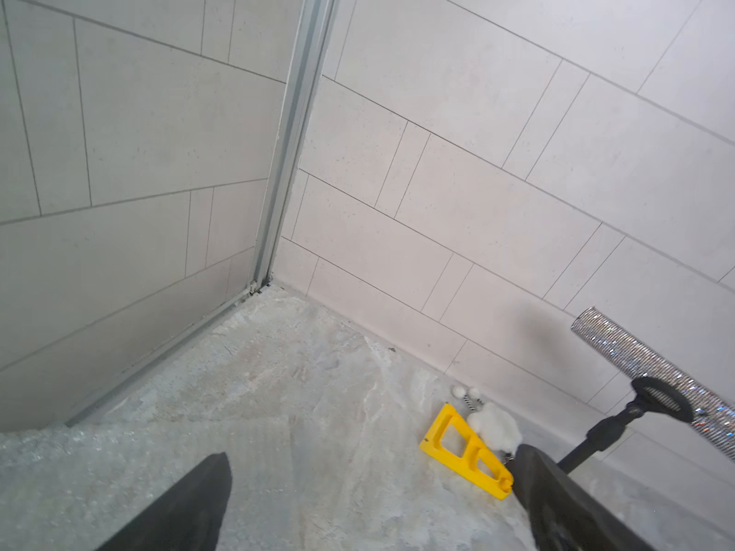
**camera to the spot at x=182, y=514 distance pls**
7.1 centimeters

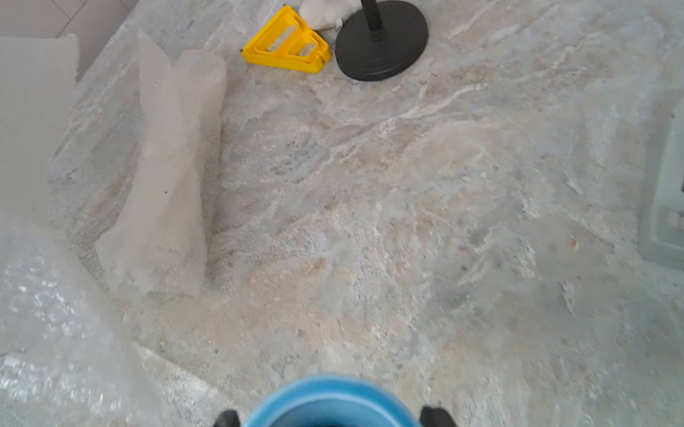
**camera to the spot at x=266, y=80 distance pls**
56.5 centimeters

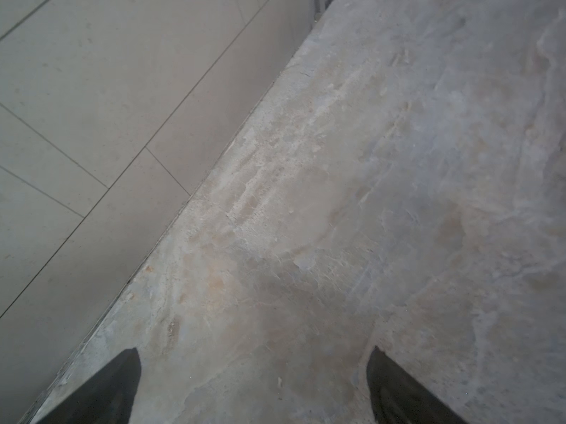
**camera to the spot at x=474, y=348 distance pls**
13.2 centimeters

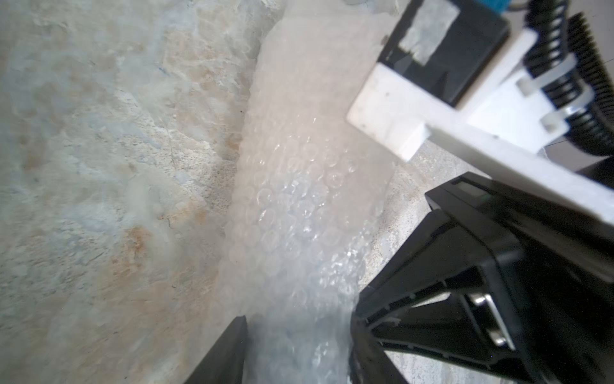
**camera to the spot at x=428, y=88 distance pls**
6.8 centimeters

